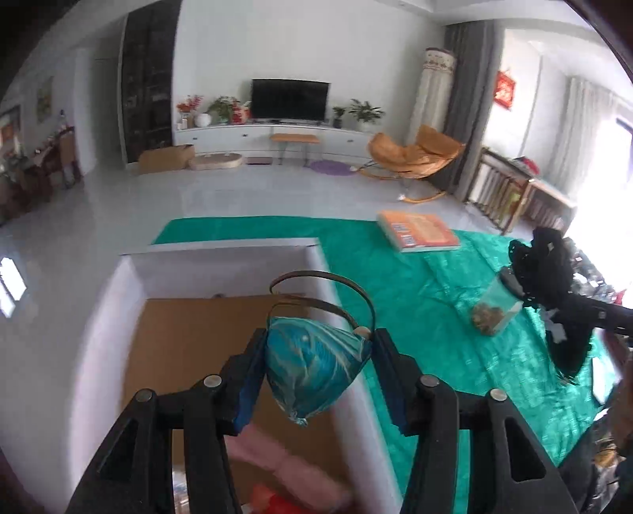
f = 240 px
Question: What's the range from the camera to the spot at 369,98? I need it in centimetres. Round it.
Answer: roughly 226 cm

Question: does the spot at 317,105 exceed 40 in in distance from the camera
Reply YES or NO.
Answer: YES

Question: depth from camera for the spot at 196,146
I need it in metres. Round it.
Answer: roughly 2.26 m

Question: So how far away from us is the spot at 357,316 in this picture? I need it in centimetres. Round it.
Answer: roughly 40 cm

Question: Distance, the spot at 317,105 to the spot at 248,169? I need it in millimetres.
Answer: roughly 1091 mm

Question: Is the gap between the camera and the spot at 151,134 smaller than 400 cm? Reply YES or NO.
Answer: YES

